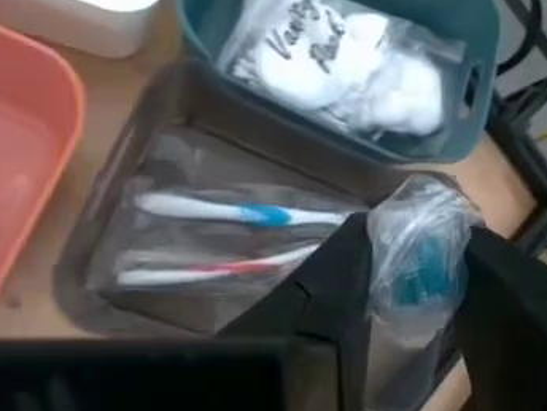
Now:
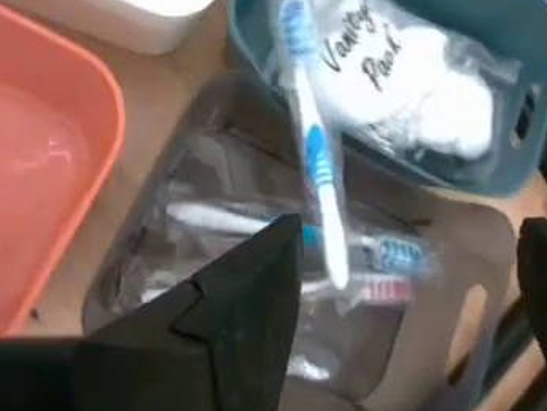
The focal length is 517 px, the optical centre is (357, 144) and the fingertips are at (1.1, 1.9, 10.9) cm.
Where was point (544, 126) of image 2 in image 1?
[489, 93]
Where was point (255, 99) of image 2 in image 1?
[212, 90]
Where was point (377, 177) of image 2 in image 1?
[339, 158]
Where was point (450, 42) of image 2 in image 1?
[393, 25]
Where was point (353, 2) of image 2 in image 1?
out of view
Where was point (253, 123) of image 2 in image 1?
[213, 114]
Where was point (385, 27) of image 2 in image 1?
[328, 14]
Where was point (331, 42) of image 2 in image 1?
[279, 31]
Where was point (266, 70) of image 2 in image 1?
[221, 63]
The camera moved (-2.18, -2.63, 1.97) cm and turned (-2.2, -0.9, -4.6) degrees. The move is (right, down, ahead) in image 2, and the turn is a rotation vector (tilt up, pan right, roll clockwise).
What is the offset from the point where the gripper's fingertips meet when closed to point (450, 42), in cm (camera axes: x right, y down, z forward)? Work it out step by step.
Match in image 1: (393, 25)
Lens distortion: small
With the camera's turn undone = (393, 25) rotated by (2.2, 0.9, 4.6) degrees = (412, 7)
Disparity in x = 412 − 450 = -38 px
Pixels from centre = 412 − 357 = 55 px
Depth = (focal length × move right − pixels from centre × move ahead) / disparity = (517 × (-2.18) − 55 × 1.97) / (-38) = (-1127.06 − 108.35) / (-38) = -1235.41 / (-38) = 32.5 cm
Right of the camera = (x − centre x) × depth / focal length = (450 − 357) × 32.5 / 517 = 5.8 cm
Down from the camera = (y − centre y) × depth / focal length = (42 − 144) × 32.5 / 517 = -6.4 cm
From the fingertips = (right, down, depth) − fingertips = (5.8, -6.4, 32.5) − (1.1, 1.9, 10.9) = (4.7, -8.3, 21.6) cm
Is that point where the fingertips would close? no
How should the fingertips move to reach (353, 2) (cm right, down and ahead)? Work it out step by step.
Match in image 1: out of view, so can't triangulate
Depth ≈ 29.9 cm
Right of the camera = (x − centre x) × depth / focal length = (353 − 357) × 29.9 / 517 = -0.2 cm
Down from the camera = (y − centre y) × depth / focal length = (2 − 144) × 29.9 / 517 = -8.2 cm
From the fingertips = (right, down, depth) − fingertips = (-0.2, -8.2, 29.9) − (1.1, 1.9, 10.9) = (-1.3, -10.1, 19.0) cm
Is that point where the fingertips would close? no
